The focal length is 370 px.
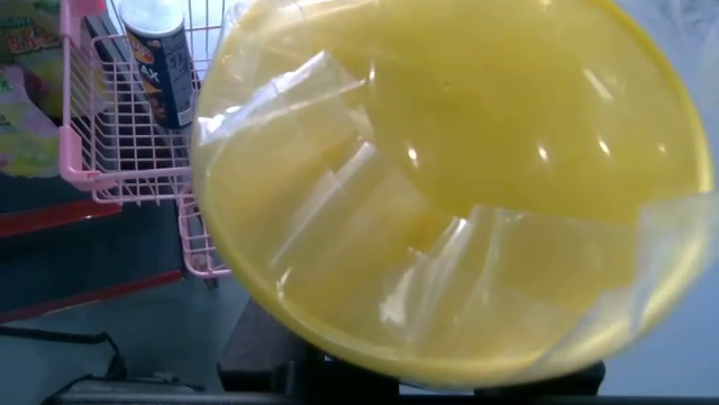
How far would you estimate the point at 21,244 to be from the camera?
0.942m

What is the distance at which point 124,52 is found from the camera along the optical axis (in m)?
0.601

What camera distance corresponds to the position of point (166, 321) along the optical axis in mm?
1045

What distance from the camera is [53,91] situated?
0.630 m

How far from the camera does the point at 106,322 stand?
3.322 feet

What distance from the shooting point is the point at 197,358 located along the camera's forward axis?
40.71 inches

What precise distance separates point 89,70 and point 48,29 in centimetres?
11.1

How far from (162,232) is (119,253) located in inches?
4.55

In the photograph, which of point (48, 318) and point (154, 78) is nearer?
point (154, 78)

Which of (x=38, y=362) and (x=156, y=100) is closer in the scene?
(x=156, y=100)

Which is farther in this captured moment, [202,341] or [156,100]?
[202,341]

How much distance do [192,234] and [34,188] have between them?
18.04 inches

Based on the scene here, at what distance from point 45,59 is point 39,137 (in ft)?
0.455

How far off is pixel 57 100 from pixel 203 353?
0.728 metres

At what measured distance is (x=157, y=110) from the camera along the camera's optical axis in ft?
1.849

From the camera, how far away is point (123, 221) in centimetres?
100.3

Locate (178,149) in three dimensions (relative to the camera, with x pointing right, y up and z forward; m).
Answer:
(-0.311, 0.093, 0.624)

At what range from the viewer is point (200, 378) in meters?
1.021

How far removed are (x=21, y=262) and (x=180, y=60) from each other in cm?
83.3

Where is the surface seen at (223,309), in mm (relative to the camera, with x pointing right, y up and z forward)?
(-406, -310, 1082)

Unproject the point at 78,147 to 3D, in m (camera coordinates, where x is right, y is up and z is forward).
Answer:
(-0.353, 0.070, 0.457)
